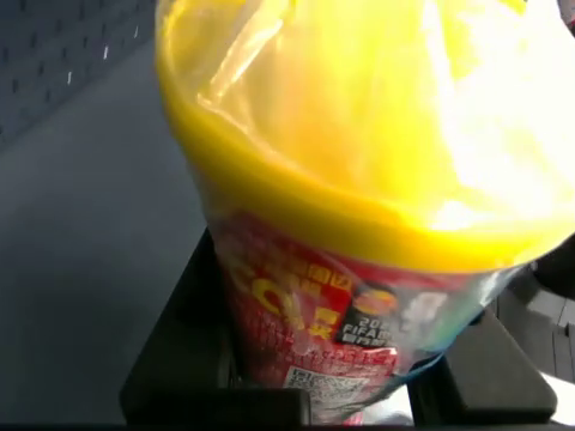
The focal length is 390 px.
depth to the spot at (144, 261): 0.253 metres
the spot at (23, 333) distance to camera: 0.213 metres
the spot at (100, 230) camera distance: 0.260 metres
